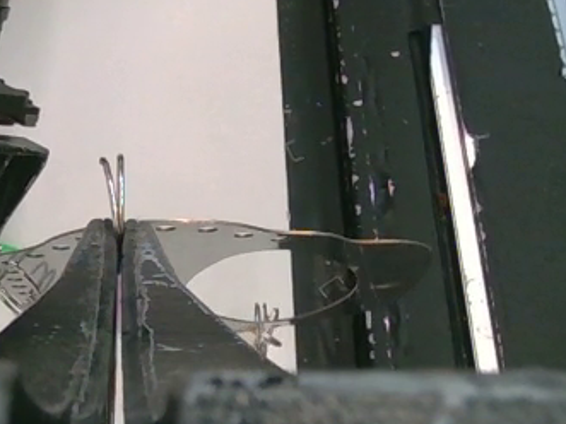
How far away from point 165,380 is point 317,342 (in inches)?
12.91

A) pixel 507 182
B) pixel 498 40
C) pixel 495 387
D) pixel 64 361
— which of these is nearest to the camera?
pixel 495 387

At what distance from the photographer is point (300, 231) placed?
1.348 ft

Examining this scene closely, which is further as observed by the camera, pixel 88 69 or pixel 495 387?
pixel 88 69

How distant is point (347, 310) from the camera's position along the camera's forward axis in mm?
401

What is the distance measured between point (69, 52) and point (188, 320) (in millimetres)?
402

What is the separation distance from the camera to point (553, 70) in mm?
436

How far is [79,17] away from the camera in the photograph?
46.7 centimetres

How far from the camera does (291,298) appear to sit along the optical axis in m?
0.40

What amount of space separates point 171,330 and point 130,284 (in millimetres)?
21

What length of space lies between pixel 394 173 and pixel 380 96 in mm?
48

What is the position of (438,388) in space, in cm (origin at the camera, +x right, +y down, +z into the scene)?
(0.7, 0.8, 3.6)

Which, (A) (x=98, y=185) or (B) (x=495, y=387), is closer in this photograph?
(B) (x=495, y=387)

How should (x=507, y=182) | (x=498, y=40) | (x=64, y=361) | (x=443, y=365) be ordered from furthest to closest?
(x=498, y=40) → (x=507, y=182) → (x=443, y=365) → (x=64, y=361)

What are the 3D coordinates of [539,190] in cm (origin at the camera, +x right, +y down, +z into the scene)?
(12.8, -1.2, 41.3)

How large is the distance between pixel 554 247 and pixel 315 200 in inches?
4.70

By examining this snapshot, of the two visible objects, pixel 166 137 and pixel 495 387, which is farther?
pixel 166 137

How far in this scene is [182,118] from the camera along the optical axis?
44.0 cm

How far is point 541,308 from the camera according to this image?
0.39m

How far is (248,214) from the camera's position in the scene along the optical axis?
42.0 cm

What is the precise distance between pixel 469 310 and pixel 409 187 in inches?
2.76

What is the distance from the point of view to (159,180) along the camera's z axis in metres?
0.43

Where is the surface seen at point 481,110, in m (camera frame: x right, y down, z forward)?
(0.105, -0.057, 0.429)
